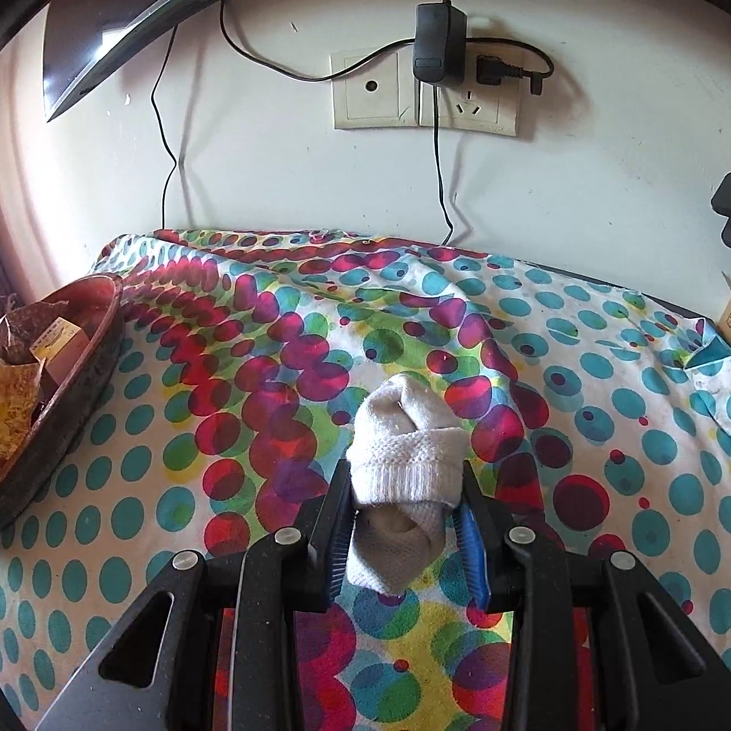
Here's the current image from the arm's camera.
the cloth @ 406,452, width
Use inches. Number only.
1.3
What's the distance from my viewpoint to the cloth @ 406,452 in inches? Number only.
4.0
